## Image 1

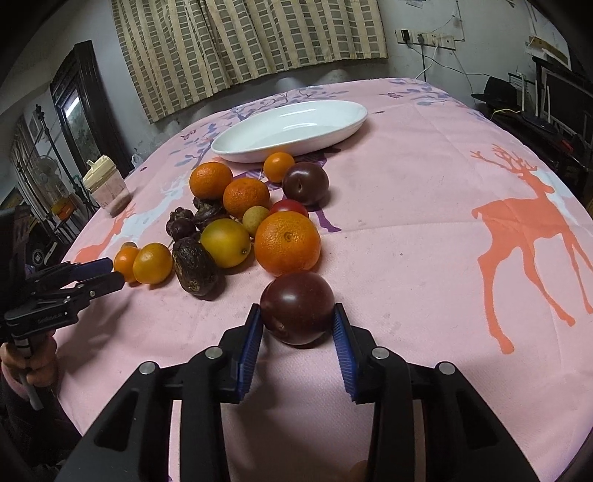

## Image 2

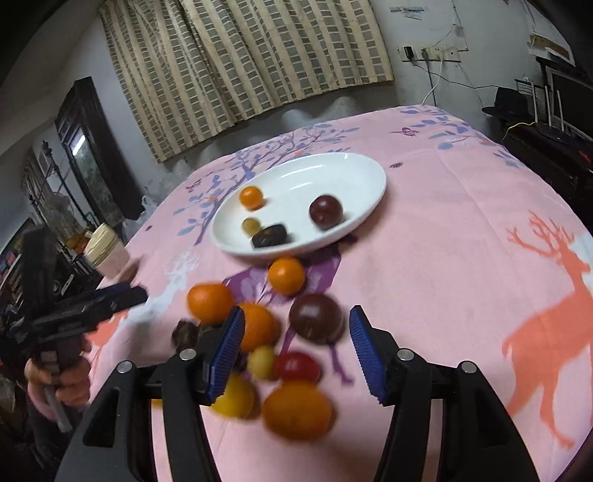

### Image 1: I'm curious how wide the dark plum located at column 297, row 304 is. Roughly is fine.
Around 3 cm across.

